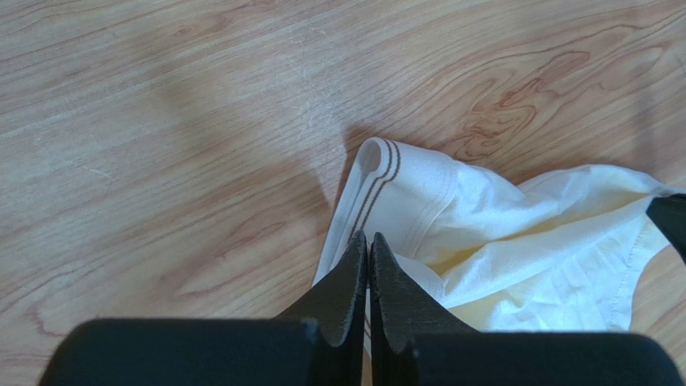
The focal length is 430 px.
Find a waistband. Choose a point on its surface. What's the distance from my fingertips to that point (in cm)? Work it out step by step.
Where the fingertips would meet: pixel (369, 241), depth: about 14.9 cm
Waistband: pixel (379, 168), depth: about 16.5 cm
Forward = object depth - fingertip depth = 16.5 - 14.9 = 1.6 cm
Right of the fingertips: about 0.4 cm
Down from the fingertips: about -2.6 cm
Straight-line distance = sqrt(forward^2 + right^2 + down^2) = sqrt(1.6^2 + 0.4^2 + (-2.6)^2) = 3.1 cm
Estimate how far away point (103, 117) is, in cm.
13.3
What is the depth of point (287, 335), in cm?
3.3
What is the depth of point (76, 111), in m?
0.129
